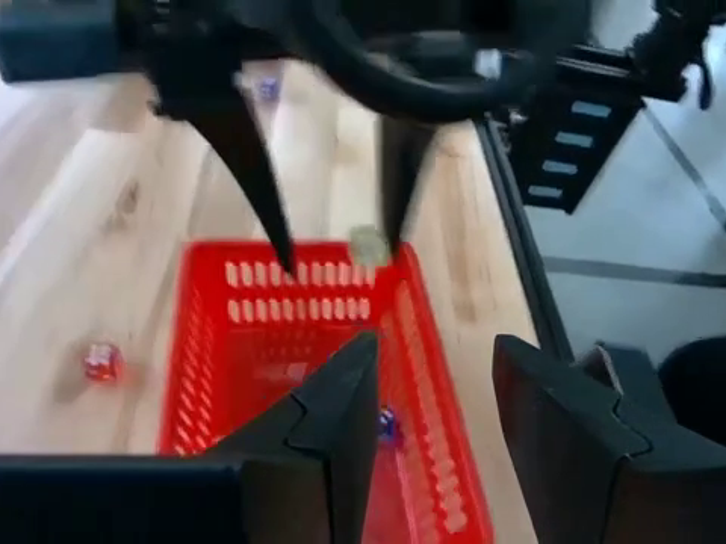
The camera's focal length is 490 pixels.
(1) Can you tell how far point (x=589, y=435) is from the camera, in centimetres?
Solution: 6.2
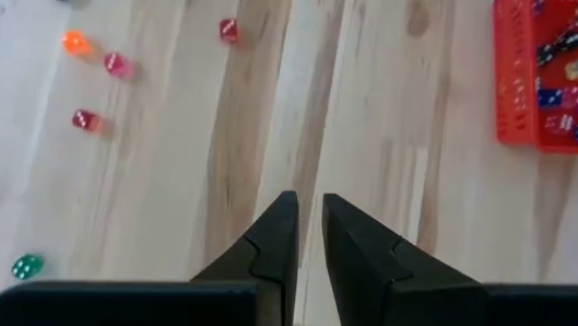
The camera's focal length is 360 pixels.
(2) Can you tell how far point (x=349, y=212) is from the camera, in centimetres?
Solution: 9.1
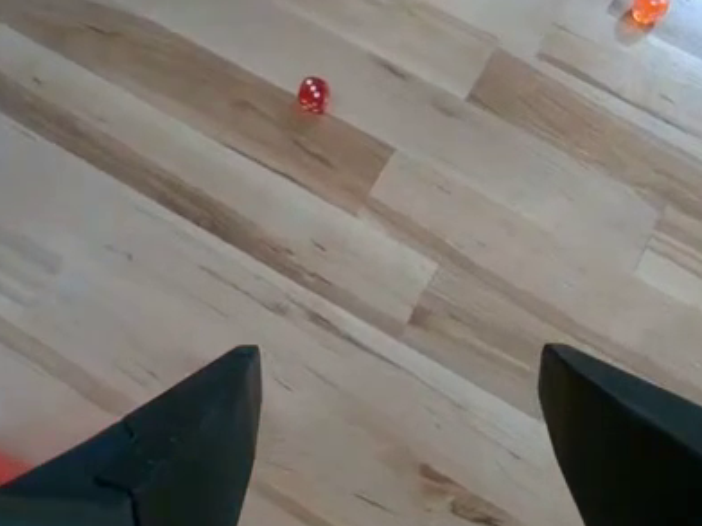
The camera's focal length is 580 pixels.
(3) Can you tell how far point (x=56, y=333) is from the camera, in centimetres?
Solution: 28.6
